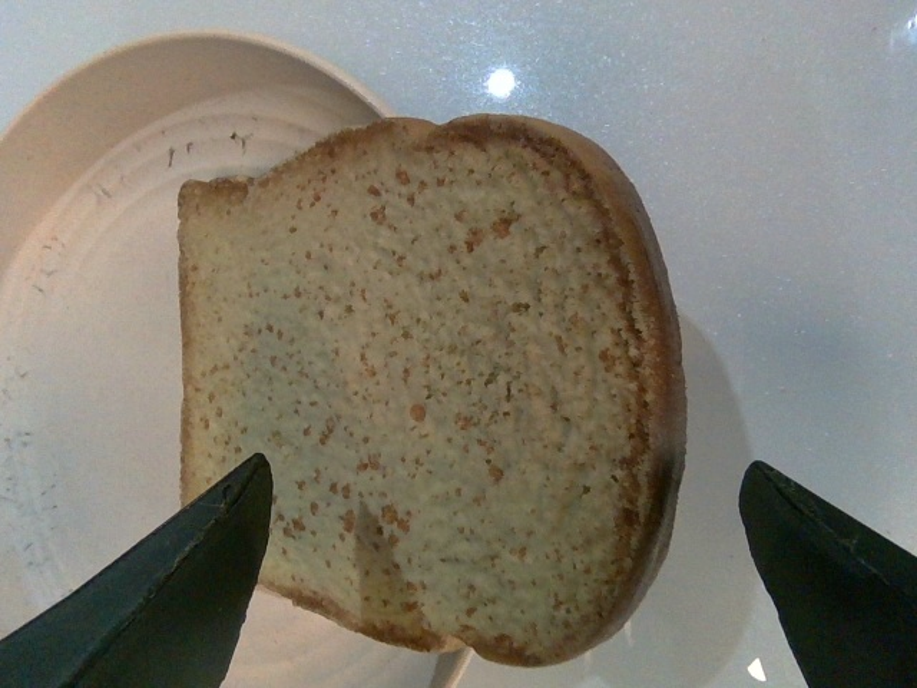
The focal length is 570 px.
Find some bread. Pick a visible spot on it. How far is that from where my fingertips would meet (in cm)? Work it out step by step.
Where the fingertips would meet: at (503, 479), depth: about 10.0 cm
Bread: at (430, 386), depth: about 11.3 cm
Ahead = object depth - fingertip depth = 11.3 - 10.0 = 1.3 cm
Right of the fingertips: about -1.3 cm
Down from the fingertips: about -1.6 cm
Total distance = sqrt(ahead^2 + right^2 + down^2) = sqrt(1.3^2 + (-1.3)^2 + (-1.6)^2) = 2.4 cm
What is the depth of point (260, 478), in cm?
9.6
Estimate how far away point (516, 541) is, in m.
0.101
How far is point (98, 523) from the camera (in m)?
0.196
